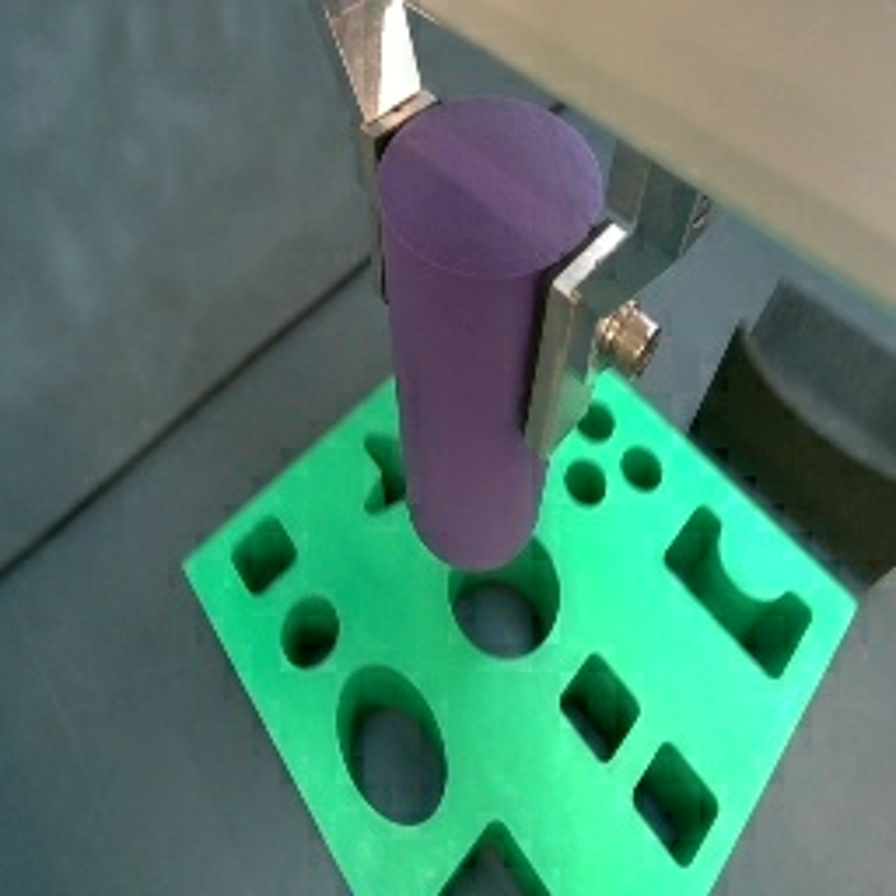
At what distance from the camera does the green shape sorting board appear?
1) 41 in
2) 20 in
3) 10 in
3) 10 in
